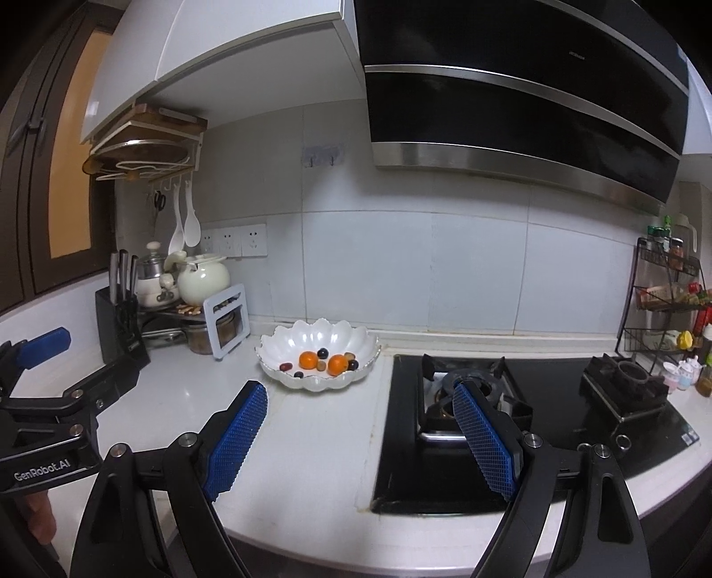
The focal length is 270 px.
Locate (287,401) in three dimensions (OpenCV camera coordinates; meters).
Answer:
(-0.145, 0.191, 0.510)

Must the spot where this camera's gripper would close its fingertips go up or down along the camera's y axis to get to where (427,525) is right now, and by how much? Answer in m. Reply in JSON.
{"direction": "down", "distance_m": 0.241}

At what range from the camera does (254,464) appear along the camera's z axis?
34.9cm

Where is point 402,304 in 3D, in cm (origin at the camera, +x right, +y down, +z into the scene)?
(11.0, -0.3, 71.5)

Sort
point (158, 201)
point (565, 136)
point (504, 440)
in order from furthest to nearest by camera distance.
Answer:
point (158, 201), point (565, 136), point (504, 440)

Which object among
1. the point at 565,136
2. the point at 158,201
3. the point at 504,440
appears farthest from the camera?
the point at 158,201

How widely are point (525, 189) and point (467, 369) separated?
472 mm

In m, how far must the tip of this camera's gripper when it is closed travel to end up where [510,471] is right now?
0.082

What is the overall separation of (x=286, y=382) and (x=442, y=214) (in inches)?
20.47

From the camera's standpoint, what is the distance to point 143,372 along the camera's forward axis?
545 millimetres

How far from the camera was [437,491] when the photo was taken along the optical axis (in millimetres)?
304

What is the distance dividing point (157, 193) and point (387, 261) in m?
0.729

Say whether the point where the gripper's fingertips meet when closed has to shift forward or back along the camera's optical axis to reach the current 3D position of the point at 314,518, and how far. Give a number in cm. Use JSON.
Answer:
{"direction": "forward", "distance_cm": 14.1}

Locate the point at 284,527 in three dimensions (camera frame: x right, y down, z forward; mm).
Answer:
(-95, 279, 251)

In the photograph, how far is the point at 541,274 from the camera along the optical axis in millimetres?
620

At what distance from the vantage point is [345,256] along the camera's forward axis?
27.56 inches

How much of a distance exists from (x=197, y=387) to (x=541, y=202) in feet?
3.137

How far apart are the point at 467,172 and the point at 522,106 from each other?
0.225 m

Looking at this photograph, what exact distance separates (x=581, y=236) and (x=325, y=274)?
2.412 ft

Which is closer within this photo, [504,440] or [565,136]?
[504,440]

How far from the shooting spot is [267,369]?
1.697 ft

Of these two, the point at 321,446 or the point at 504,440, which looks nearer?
the point at 504,440

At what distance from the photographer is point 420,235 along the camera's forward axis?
2.137ft

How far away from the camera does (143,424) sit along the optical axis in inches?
14.91

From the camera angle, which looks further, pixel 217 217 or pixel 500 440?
pixel 217 217

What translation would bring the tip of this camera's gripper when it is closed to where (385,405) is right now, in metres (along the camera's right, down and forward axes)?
(0.047, 0.157, 0.375)

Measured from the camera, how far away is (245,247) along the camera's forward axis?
73.4 centimetres
